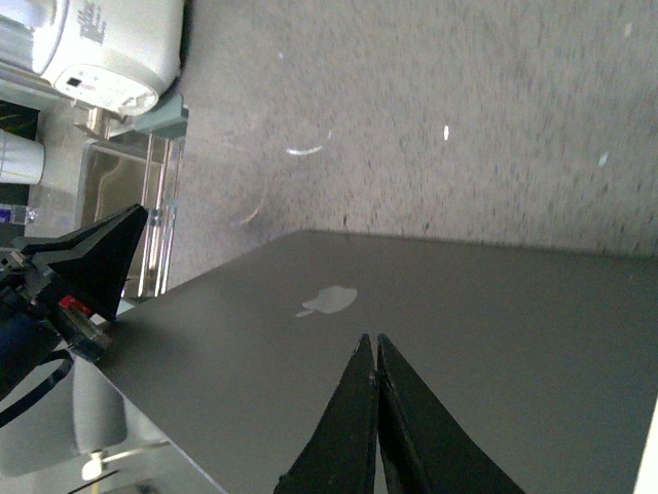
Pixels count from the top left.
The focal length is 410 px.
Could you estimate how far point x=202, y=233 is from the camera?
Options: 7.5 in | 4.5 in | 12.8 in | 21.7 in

21.7 in

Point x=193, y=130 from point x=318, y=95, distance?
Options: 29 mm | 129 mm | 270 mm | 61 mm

270 mm

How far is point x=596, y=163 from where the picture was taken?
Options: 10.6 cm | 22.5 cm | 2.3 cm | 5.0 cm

22.5 cm

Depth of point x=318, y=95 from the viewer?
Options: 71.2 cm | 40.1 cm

40.1 cm

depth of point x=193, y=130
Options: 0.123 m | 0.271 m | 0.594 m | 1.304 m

0.594 m

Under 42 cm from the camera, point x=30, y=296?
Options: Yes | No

Yes

